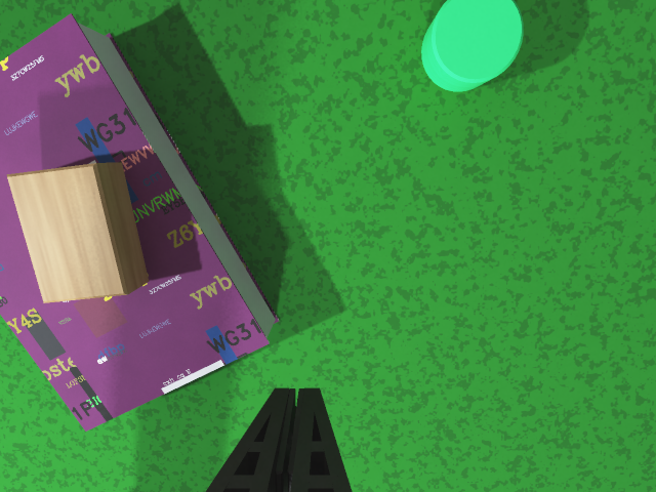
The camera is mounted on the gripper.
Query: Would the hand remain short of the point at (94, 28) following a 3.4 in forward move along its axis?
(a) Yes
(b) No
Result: (a) Yes
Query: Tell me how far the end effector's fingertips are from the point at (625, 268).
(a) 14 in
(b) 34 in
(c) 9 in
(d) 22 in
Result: (c) 9 in
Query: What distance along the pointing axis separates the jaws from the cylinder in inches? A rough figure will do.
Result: 4 in
